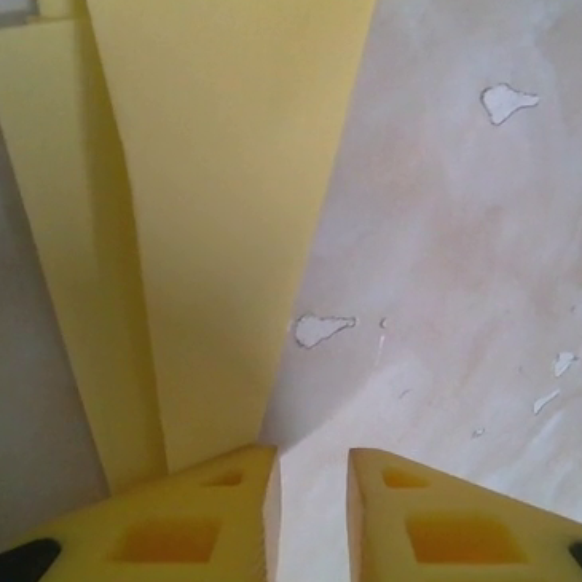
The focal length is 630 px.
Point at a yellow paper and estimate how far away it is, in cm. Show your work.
Position in the image: (43, 75)
Endpoints: (41, 265), (135, 237)
Apparent size = √((135 - 41)² + (265 - 237)²) = 98 px
Physical size ≈ 1.0 cm
Depth = focal length · physical size / apparent size = 630 · 1.0 / 98 = 6.4 cm
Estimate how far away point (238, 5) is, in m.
0.071
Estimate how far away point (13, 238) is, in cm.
6.7
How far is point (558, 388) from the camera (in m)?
0.154
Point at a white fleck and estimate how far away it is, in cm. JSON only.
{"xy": [501, 101], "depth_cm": 11.0}
